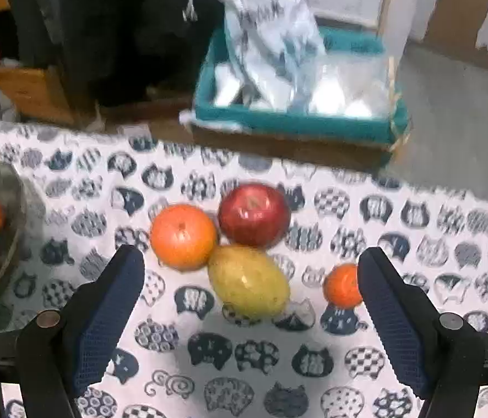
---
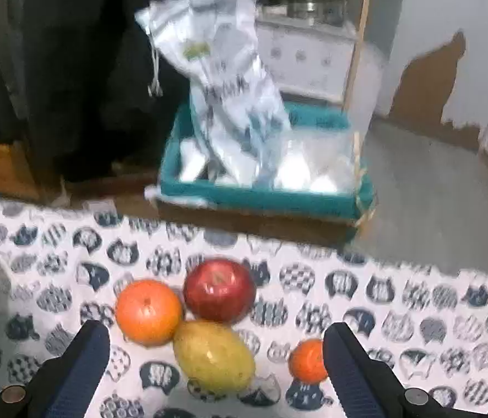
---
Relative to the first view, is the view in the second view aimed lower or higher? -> higher
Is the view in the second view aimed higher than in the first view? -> yes
